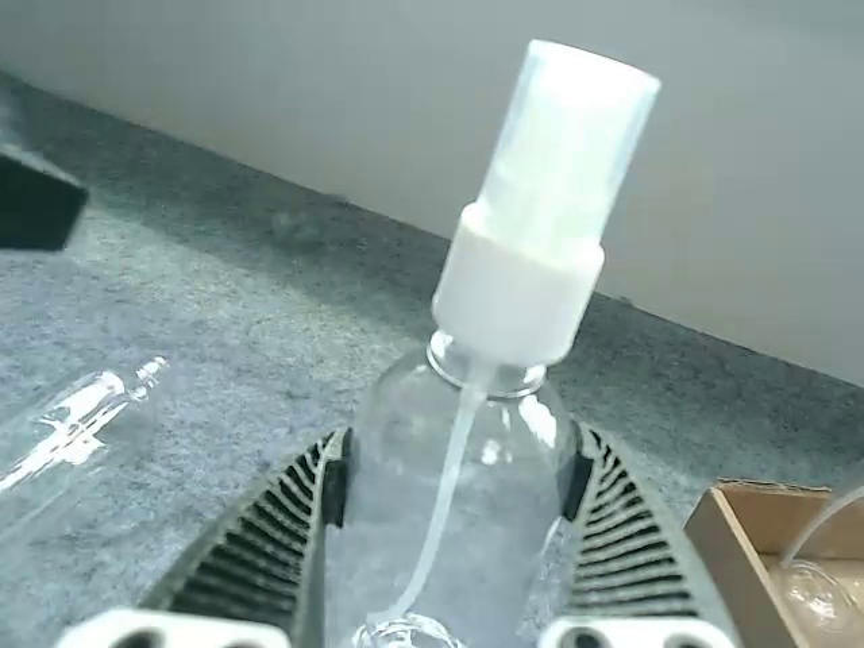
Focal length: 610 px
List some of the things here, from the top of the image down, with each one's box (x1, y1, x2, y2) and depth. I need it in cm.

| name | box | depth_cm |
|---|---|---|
| clear plastic bottle | [328, 331, 576, 647] | 9.7 |
| clear plastic bottle | [0, 356, 167, 544] | 27.0 |
| clear plastic bottle | [771, 462, 864, 648] | 26.6 |
| brown cardboard box | [686, 481, 864, 648] | 23.9 |

